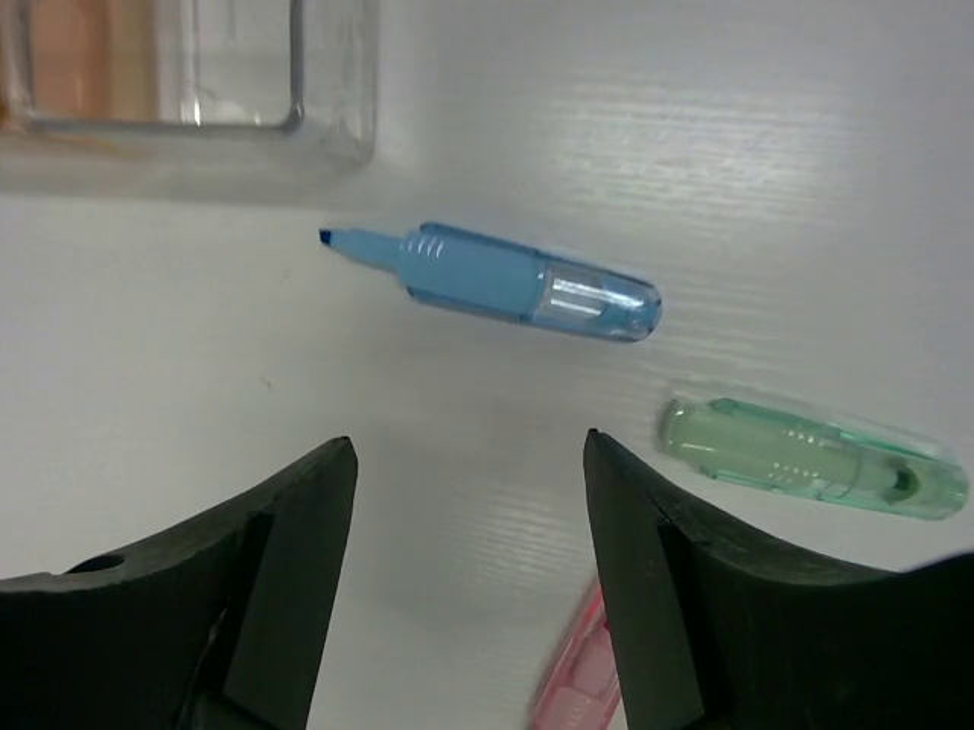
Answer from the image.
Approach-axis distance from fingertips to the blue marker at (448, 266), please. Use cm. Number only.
7.5
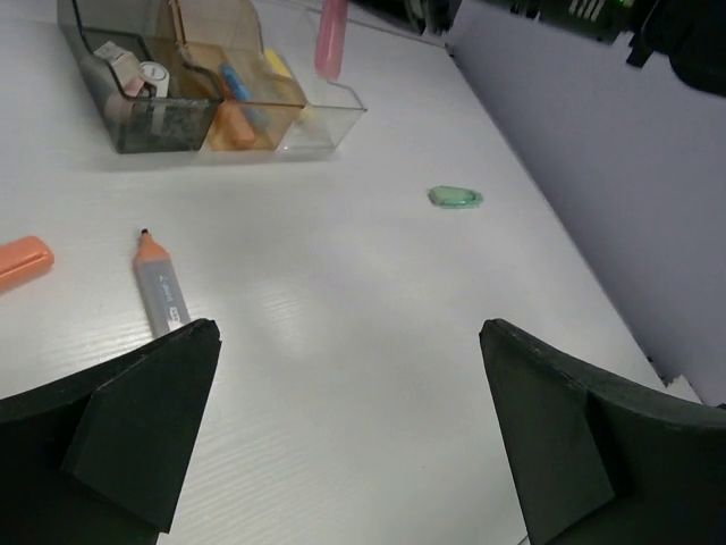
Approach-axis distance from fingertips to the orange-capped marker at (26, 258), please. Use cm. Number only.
9.8
